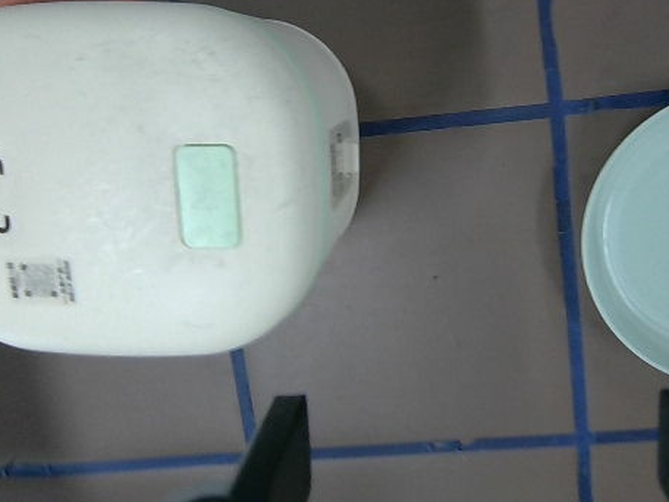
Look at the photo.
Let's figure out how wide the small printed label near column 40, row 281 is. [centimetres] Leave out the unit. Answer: 2.0
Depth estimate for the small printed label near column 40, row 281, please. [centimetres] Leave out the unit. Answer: 30.1
